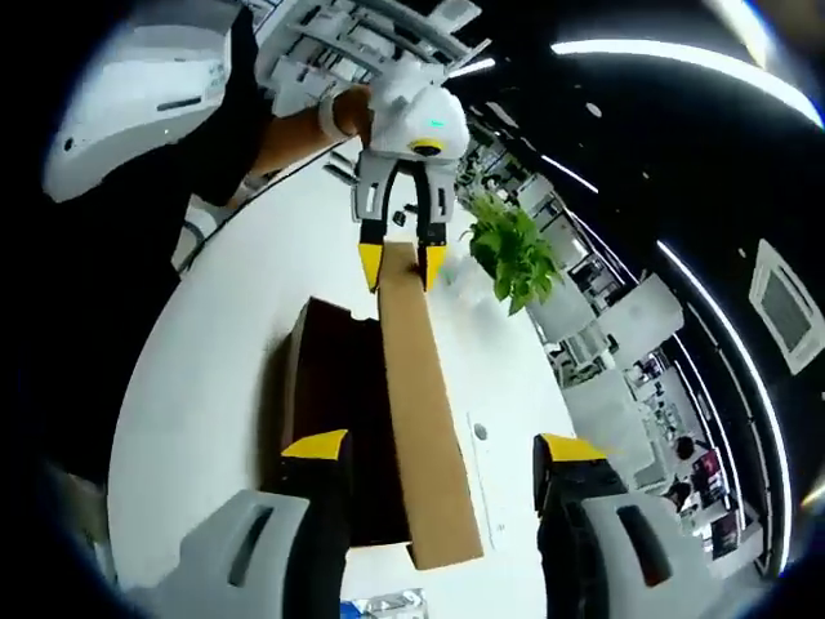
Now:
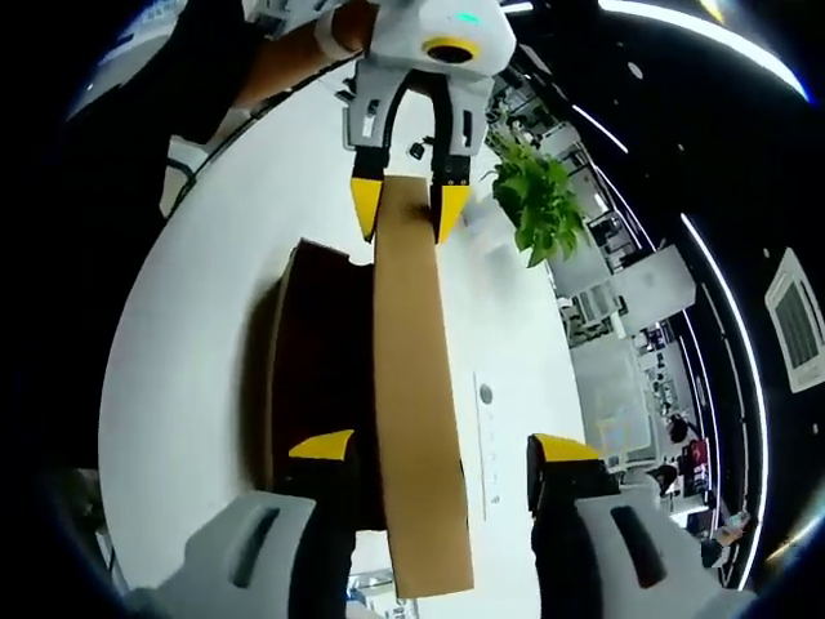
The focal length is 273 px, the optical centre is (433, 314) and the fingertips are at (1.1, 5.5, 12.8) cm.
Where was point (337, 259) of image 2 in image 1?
[341, 315]
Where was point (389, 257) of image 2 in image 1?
[392, 302]
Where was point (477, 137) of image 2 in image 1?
[450, 207]
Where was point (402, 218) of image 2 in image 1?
[399, 274]
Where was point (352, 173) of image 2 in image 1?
[359, 240]
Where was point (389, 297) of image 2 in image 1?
[394, 331]
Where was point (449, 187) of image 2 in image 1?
[431, 248]
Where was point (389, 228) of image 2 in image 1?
[390, 282]
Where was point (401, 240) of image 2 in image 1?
[400, 290]
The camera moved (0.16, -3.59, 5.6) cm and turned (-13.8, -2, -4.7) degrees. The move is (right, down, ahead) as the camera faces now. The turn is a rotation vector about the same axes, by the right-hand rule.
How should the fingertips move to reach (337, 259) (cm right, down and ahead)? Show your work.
In image 1: (341, 315)
Lens distortion: too large to triangulate
Depth by eye ≈ 28.7 cm
Right of the camera ≈ -10.8 cm
Down from the camera ≈ -6.1 cm
Offset = (right, down, depth) - fingertips = (-10.8, -6.1, 28.7) - (1.1, 5.5, 12.8) = (-11.9, -11.6, 15.9) cm
Between the fingers? no
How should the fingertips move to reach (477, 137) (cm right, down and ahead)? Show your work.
In image 1: (450, 207)
Lens distortion: too large to triangulate
Depth by eye ≈ 16.3 cm
Right of the camera ≈ 3.2 cm
Down from the camera ≈ -12.7 cm
Offset = (right, down, depth) - fingertips = (3.2, -12.7, 16.3) - (1.1, 5.5, 12.8) = (2.1, -18.2, 3.5) cm
Between the fingers? no
